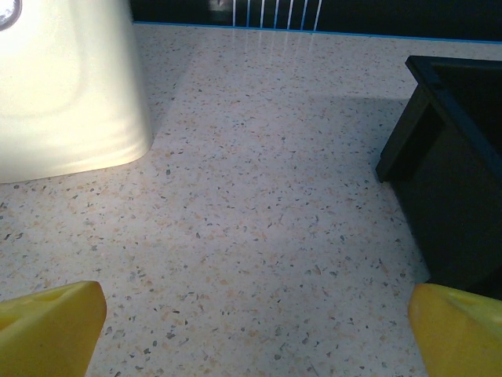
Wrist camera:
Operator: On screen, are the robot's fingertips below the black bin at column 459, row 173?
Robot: Yes.
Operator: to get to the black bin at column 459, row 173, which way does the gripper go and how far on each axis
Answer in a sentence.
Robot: For the jaws to reach the black bin at column 459, row 173, they need to travel 102 millimetres right, 10 millimetres up and 73 millimetres forward.
